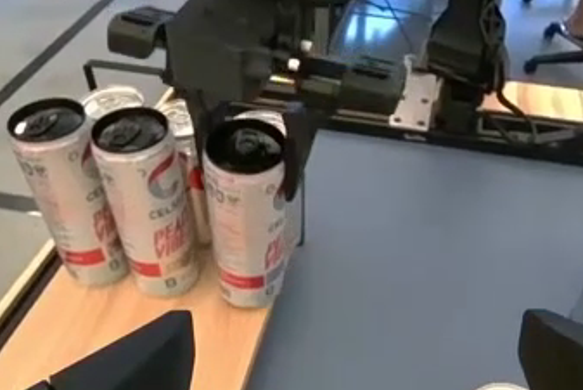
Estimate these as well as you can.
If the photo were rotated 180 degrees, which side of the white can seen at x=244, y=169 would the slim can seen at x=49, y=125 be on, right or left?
right
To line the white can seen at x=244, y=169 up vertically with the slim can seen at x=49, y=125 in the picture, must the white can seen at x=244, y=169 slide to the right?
no
